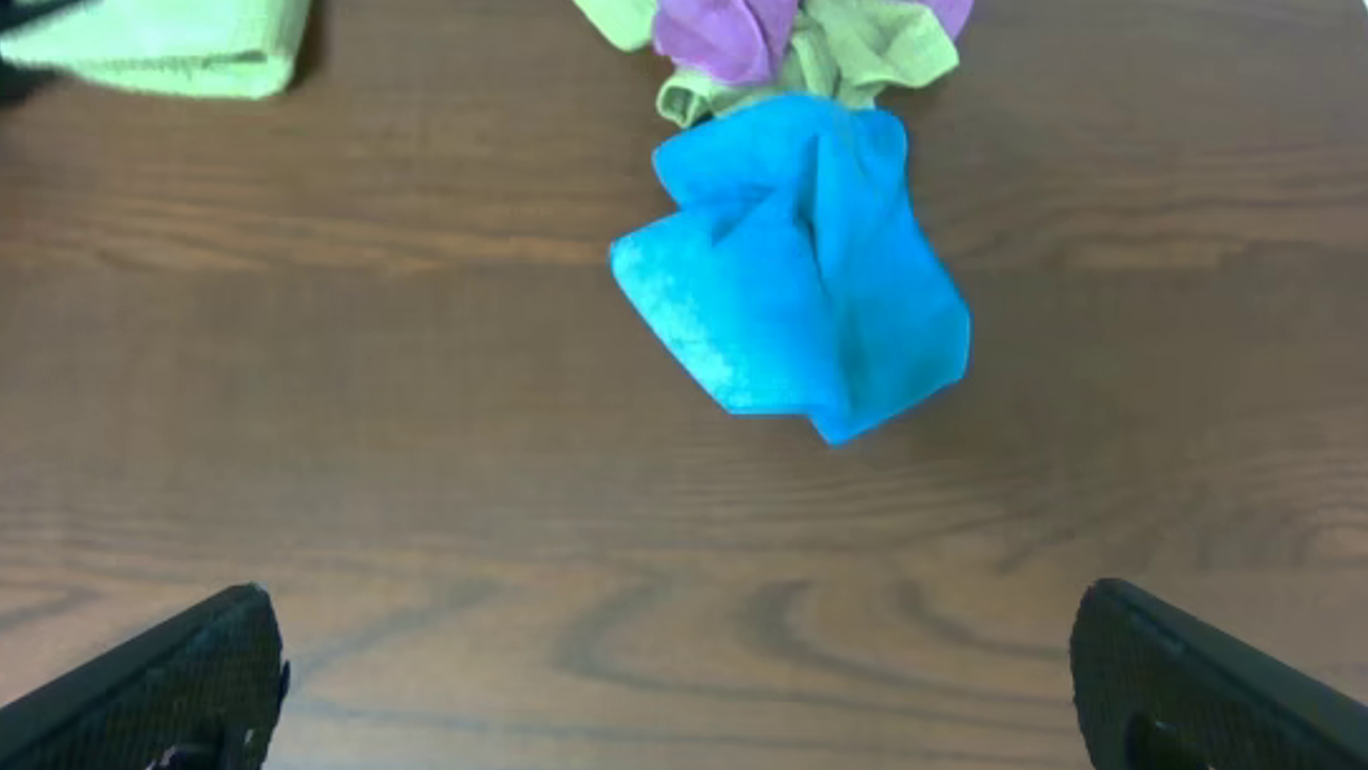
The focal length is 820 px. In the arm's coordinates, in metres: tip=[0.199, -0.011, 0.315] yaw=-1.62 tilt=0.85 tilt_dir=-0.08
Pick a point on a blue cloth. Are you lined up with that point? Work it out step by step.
Blue cloth: at (786, 284)
Where the gripper would land if lowered vertically: (641, 695)
Offset right in the picture: about 0.071 m
Offset up in the picture: about 0.193 m
Picture right, in the arm's axes = (cos(yaw), sin(yaw)) = (cos(-1.62), sin(-1.62)) = (-0.049, -0.999)
Picture up, in the arm's axes = (-sin(yaw), cos(yaw)) = (0.999, -0.049)
Move = offset right * picture right + offset up * picture up = 0.071 * (-0.049, -0.999) + 0.193 * (0.999, -0.049) = (0.189, -0.080) m
New position = tip + move = (0.199, -0.011) + (0.189, -0.080) = (0.388, -0.091) m
Length of the move = sqrt(0.189^2 + (-0.080)^2) = 0.205 m
Lined up (within 0.02 m)? 0.205 >= 0.02, so no
